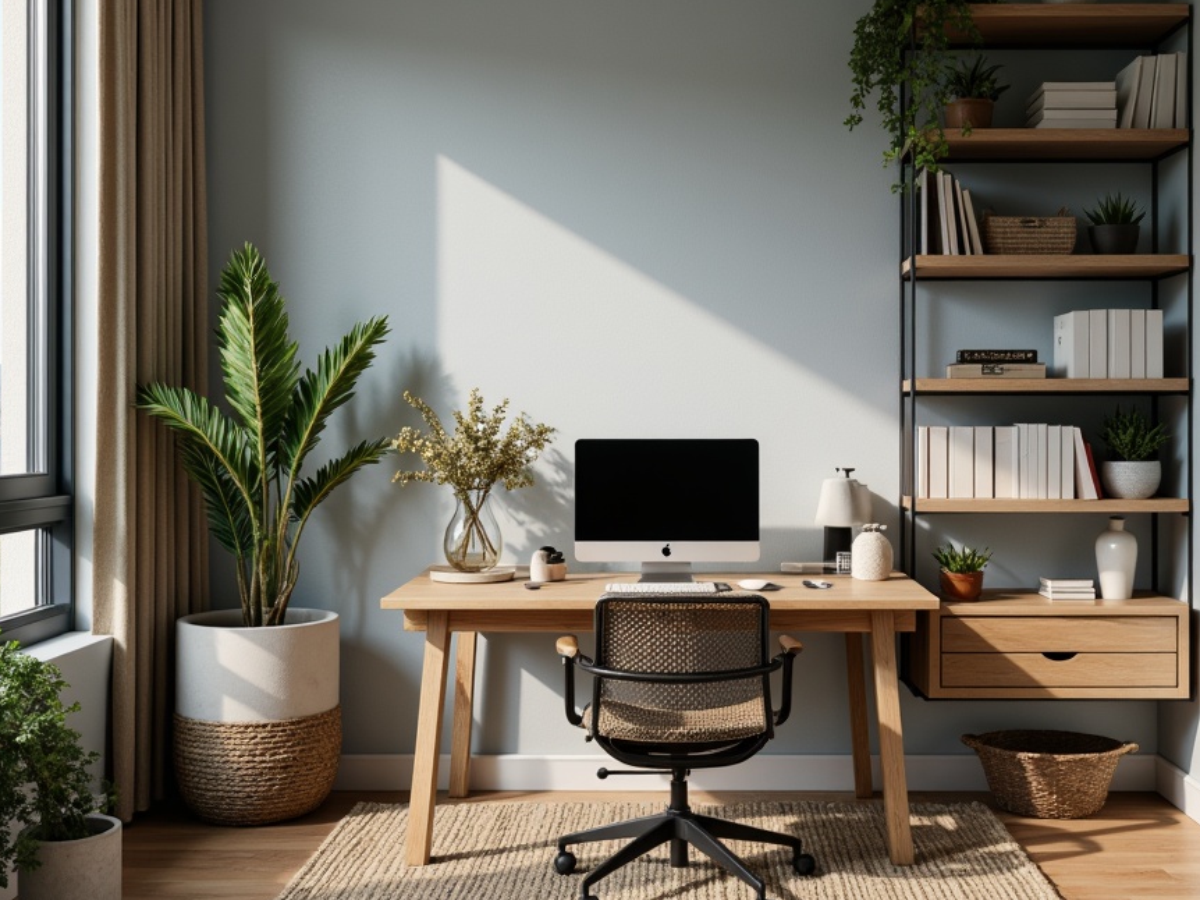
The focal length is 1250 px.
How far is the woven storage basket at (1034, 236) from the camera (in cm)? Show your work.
Endpoints: (982, 234), (1077, 234)
Physical span ≈ 29.1 cm
Span in the image = 1077 - 982 = 95 px
Depth = focal length * physical span / span in the image = 1250 * 29.1 / 95 = 382.9 cm
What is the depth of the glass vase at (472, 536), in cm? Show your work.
Endpoints: (473, 490), (473, 573)
Physical span ≈ 25.9 cm
Span in the image = 573 - 490 = 83 px
Depth = focal length * physical span / span in the image = 1250 * 25.9 / 83 = 390.1 cm
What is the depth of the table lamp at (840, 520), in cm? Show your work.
Endpoints: (843, 467), (843, 555)
Physical span ≈ 27.2 cm
Span in the image = 555 - 467 = 88 px
Depth = focal length * physical span / span in the image = 1250 * 27.2 / 88 = 386.4 cm
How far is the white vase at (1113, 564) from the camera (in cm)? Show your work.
Endpoints: (1115, 517), (1118, 600)
Physical span ≈ 25.4 cm
Span in the image = sqrt((1118 - 1115)^2 + (600 - 517)^2) = 83 px
Depth = focal length * physical span / span in the image = 1250 * 25.4 / 83 = 382.5 cm
